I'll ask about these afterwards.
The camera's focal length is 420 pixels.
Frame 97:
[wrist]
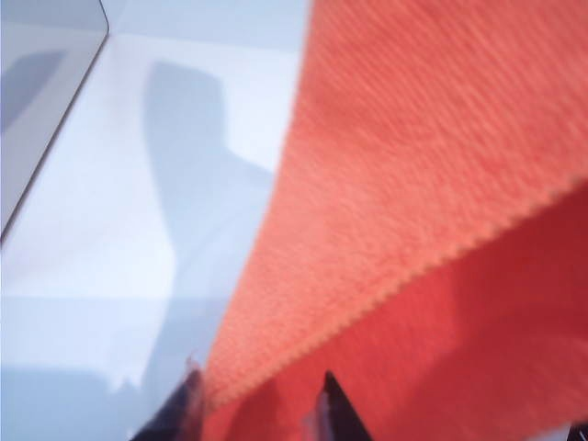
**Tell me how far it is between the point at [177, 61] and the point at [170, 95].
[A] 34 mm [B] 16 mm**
A

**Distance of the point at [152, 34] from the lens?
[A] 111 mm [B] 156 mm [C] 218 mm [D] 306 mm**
D

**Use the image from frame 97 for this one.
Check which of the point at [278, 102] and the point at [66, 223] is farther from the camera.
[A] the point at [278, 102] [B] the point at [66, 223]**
A

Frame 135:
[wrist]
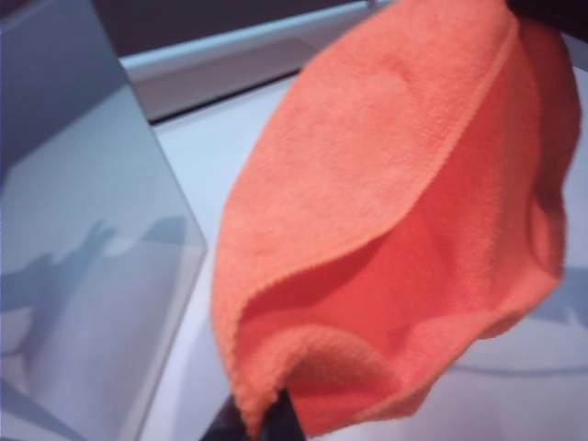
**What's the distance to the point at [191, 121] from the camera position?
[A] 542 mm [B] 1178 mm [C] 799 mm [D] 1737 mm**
A

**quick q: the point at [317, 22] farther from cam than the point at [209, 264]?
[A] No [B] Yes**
B

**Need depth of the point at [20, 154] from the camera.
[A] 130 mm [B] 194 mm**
B

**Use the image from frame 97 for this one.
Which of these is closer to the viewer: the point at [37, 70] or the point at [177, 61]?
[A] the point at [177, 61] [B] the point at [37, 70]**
B

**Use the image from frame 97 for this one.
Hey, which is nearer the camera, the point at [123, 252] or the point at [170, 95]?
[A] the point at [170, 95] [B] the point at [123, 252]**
B

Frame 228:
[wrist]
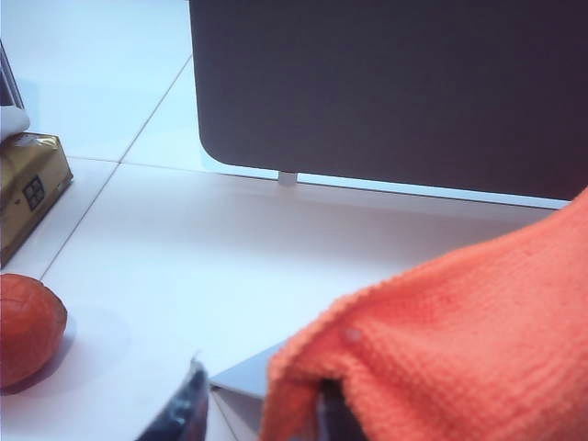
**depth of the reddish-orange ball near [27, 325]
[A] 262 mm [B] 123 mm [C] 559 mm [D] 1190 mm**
A

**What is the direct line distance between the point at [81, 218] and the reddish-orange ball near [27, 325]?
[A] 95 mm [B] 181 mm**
B

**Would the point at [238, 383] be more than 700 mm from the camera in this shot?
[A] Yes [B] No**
B

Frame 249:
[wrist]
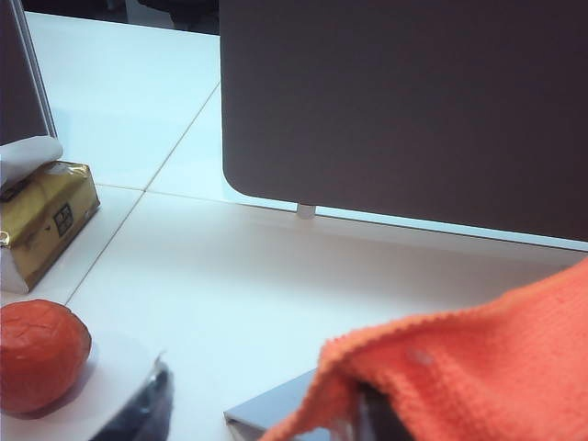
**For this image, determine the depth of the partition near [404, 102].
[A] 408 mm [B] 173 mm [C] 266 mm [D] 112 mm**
A

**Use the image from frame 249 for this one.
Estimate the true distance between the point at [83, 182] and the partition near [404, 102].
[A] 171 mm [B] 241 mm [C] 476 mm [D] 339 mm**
D

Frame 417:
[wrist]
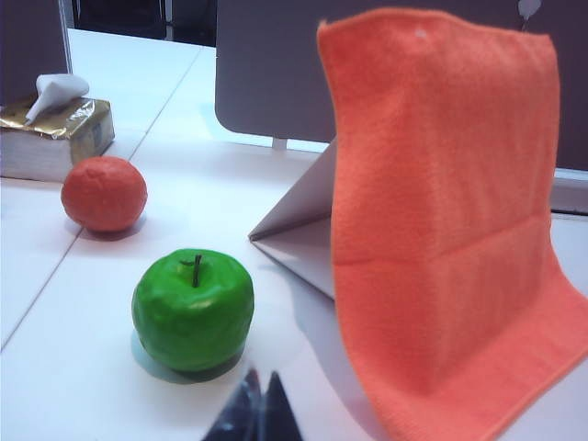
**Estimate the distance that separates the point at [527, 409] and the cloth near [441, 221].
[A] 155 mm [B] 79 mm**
A

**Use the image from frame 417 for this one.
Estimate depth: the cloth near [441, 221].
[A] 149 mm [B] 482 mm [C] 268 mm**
C

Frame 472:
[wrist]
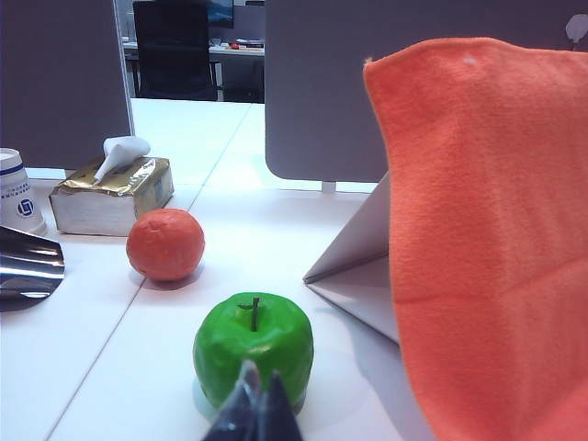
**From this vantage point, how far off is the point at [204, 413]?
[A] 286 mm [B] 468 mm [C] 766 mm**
A

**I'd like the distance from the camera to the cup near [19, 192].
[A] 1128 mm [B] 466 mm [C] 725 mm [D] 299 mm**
B

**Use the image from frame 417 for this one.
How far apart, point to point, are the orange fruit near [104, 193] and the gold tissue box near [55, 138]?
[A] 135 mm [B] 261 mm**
A

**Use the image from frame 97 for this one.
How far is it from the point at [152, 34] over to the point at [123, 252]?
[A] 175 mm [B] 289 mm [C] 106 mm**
A

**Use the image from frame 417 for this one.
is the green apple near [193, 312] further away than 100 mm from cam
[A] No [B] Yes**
B

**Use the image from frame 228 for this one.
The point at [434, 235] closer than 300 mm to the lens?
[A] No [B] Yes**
A

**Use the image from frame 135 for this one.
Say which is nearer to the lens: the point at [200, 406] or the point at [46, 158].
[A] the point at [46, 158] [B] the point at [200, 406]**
A

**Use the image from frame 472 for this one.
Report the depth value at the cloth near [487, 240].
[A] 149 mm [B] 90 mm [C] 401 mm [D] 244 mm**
D

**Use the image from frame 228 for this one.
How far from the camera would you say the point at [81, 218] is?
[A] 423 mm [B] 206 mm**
A

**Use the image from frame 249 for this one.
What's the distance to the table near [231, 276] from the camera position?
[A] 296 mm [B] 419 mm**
B

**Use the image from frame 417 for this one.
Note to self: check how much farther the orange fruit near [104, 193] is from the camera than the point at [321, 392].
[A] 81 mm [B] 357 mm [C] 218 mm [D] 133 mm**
A

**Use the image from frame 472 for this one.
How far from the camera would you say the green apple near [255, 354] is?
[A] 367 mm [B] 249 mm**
B

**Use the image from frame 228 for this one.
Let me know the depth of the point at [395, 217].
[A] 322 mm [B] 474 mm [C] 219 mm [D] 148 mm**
B

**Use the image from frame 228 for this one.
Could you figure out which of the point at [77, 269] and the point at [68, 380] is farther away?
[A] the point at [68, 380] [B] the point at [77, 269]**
B

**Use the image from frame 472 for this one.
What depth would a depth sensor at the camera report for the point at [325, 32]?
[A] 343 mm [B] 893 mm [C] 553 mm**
C

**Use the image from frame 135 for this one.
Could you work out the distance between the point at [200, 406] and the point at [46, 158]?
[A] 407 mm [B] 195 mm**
B

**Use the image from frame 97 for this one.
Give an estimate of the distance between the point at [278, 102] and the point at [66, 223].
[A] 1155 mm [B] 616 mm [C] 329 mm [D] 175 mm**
D

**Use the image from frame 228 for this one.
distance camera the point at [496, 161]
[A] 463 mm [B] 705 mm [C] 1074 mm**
A

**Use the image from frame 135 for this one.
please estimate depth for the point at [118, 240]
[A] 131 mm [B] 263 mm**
B

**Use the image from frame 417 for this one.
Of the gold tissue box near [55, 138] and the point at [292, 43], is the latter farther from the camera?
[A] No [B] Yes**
B

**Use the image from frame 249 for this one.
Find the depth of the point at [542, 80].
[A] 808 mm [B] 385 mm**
B

